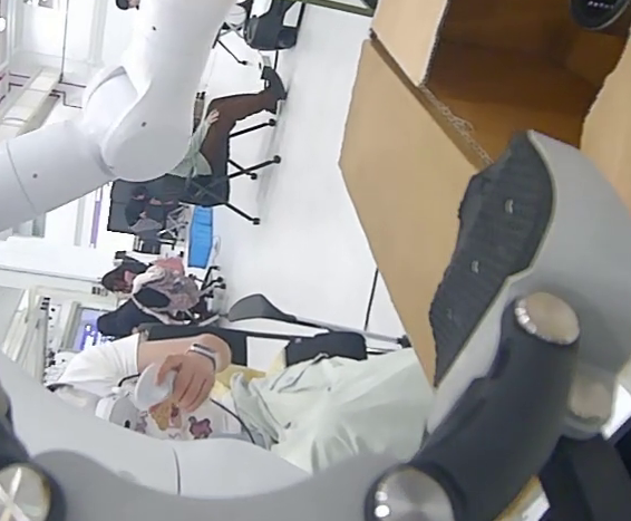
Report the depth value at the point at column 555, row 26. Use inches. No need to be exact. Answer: Roughly 16 in.
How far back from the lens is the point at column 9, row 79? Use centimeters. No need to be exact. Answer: It's roughly 601 cm from the lens.
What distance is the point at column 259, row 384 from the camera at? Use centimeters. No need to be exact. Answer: The depth is 122 cm.
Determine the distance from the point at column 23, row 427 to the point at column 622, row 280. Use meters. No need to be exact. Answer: Straight line: 0.41 m.
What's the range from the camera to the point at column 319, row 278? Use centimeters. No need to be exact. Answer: About 263 cm.
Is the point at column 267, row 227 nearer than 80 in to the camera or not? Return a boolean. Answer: False
